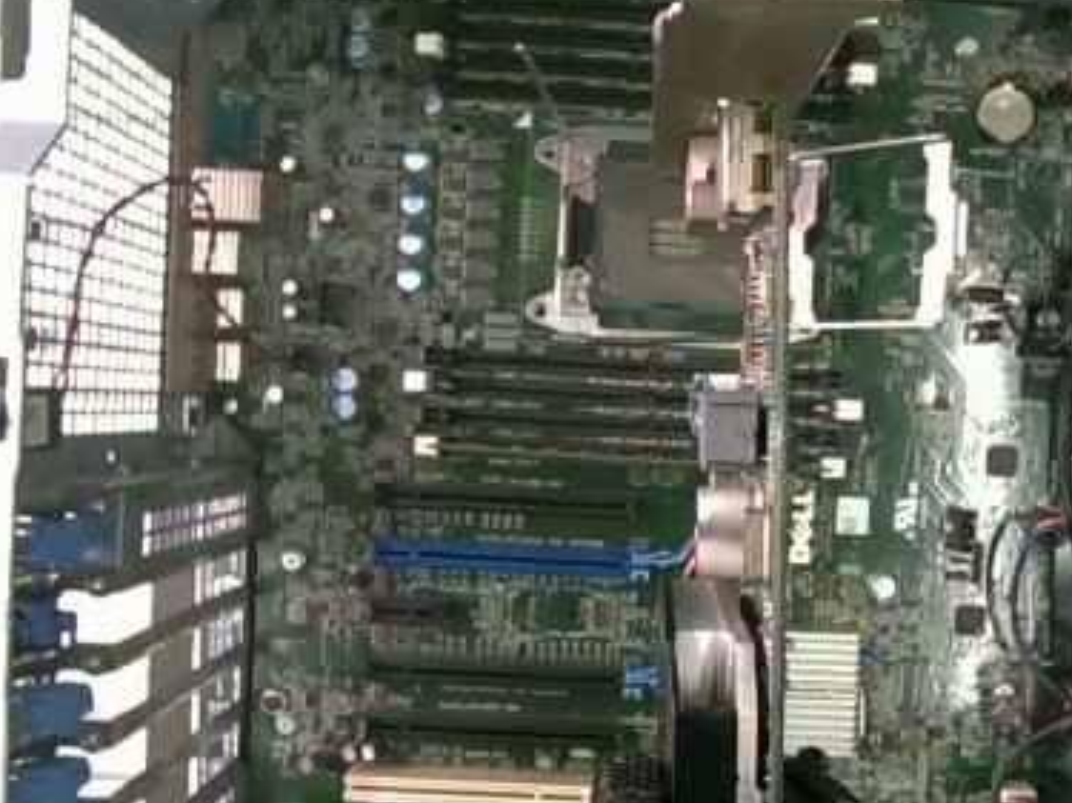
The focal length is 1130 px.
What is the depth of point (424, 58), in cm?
39.1
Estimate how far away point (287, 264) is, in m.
0.393
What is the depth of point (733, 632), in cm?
14.2
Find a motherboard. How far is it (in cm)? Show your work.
Position in the image: (478, 310)
Opposite edges: (234, 420), (1047, 462)
Apparent span = √((1047 - 234)² + (462 - 420)²) = 814 px
Physical span ≈ 28.9 cm
Distance from the camera = focal length × physical span / apparent span = 1130 × 28.9 / 814 = 40.1 cm
